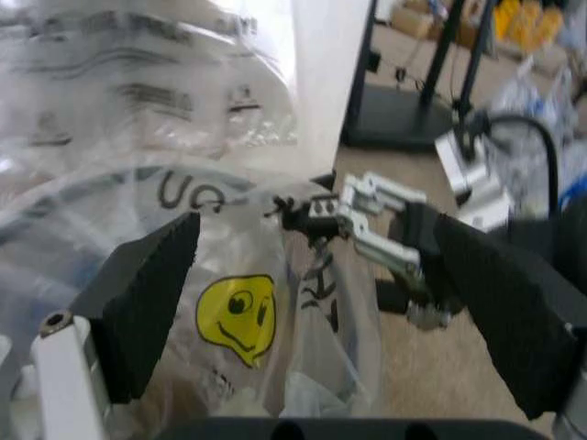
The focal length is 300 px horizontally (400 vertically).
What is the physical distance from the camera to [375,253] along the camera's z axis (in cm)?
18.7

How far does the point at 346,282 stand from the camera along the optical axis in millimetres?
191

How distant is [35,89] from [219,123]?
0.627 ft

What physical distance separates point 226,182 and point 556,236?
0.724 ft

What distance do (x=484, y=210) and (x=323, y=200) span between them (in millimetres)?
101

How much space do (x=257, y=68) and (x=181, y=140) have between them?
0.439 feet

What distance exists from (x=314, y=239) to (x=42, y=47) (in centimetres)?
27.7

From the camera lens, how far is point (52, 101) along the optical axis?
278mm

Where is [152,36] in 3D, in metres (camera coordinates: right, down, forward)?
(-0.172, -0.171, 0.354)

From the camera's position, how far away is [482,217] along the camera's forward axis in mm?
180

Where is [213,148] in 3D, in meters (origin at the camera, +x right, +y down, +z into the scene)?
(-0.114, -0.080, 0.413)

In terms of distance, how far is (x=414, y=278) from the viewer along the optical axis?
19.0 centimetres

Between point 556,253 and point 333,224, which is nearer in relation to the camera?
point 556,253

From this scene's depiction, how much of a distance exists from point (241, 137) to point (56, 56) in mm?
206

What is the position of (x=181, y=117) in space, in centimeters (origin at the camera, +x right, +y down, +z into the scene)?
(-15.5, -10.9, 40.1)

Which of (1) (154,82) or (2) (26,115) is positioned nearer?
(2) (26,115)

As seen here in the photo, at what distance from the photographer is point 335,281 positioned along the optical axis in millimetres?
194

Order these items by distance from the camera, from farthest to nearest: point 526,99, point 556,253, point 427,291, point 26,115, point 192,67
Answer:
point 526,99, point 192,67, point 26,115, point 427,291, point 556,253

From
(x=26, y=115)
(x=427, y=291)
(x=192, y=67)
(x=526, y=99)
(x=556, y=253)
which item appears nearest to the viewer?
(x=556, y=253)

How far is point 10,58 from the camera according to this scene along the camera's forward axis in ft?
0.84

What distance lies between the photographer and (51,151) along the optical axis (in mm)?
290

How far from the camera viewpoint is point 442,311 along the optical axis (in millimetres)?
201

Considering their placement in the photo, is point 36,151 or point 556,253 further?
point 36,151
